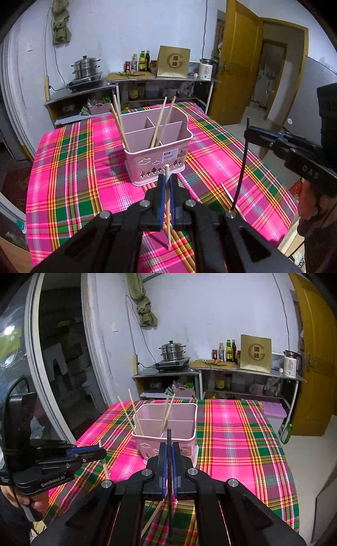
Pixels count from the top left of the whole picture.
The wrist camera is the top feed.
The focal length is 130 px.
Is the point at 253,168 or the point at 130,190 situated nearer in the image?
the point at 130,190

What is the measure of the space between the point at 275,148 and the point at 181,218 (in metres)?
0.122

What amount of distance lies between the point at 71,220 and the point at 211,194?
13.28 inches

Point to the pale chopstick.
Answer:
[168,222]

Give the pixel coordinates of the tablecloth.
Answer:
(74, 168)

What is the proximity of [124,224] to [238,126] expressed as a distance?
232.7 centimetres

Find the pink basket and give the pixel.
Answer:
(146, 146)

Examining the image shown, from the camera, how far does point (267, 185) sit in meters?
0.300

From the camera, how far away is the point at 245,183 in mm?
310

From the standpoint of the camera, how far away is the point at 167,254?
17.7cm

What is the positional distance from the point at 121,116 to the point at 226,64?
60.40 inches

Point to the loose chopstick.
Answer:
(226, 191)

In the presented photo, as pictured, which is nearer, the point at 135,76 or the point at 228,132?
the point at 228,132

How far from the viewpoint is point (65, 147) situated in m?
0.355

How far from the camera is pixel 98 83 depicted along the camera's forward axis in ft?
3.224

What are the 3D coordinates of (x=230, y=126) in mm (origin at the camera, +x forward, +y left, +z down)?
(1940, -1053, -294)

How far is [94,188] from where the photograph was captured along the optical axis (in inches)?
10.55

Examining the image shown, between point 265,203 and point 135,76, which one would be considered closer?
point 265,203

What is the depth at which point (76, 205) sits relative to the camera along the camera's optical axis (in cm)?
22.3

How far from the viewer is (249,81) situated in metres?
1.531

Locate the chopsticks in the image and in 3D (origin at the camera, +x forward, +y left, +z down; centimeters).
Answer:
(158,127), at (26.7, 1.8, -3.6)

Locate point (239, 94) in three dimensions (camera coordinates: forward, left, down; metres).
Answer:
(1.617, -1.093, -0.744)
